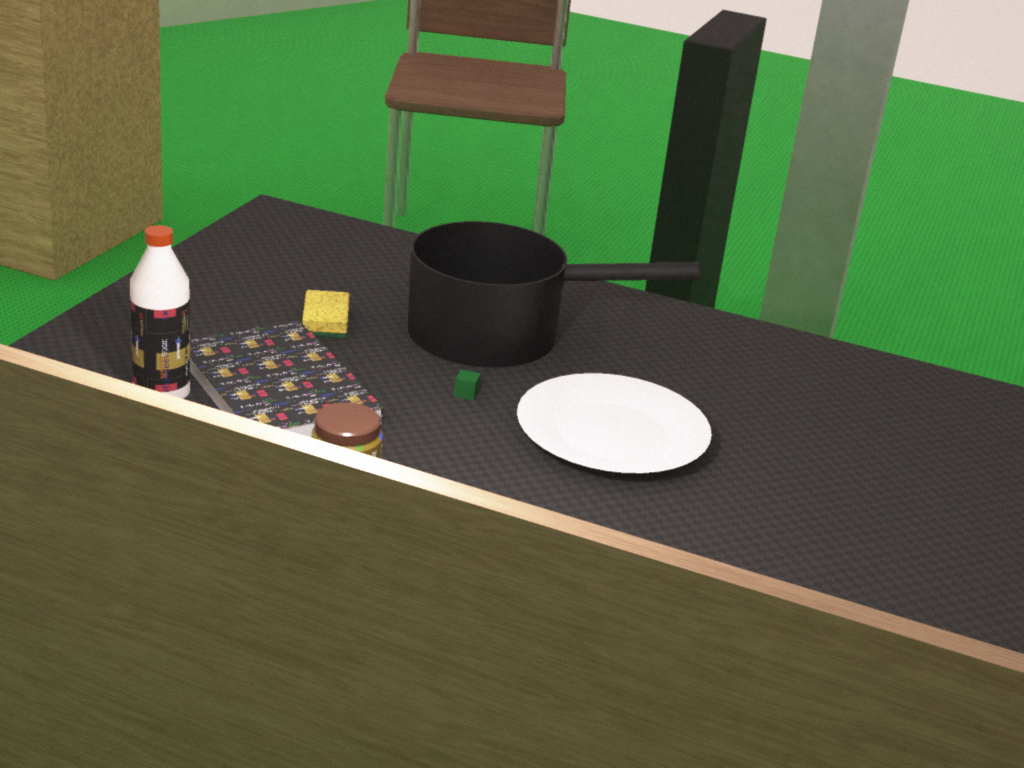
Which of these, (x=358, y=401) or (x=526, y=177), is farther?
(x=526, y=177)

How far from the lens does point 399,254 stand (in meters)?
2.13

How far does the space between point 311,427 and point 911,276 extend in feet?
9.17

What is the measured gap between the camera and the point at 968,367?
3618mm

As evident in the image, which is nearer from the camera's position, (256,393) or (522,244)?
(256,393)

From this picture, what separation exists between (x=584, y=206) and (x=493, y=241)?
7.755ft

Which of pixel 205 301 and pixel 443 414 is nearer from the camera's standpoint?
pixel 443 414

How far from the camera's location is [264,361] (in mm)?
1758

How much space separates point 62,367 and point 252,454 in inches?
7.08

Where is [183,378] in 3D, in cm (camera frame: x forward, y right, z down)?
(169.7, -37.8, -0.6)

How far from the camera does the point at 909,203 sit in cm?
459.6

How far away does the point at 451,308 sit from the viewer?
1.82 meters

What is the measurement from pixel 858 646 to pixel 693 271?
91.3 centimetres

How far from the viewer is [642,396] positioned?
1.80 metres

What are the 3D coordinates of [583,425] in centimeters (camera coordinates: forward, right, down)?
(173.8, 8.4, 4.9)

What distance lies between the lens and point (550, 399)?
176.9 cm

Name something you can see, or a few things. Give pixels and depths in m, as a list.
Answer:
- bottle (160, 318): 1.642 m
- block (467, 384): 1.764 m

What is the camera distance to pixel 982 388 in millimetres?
1934
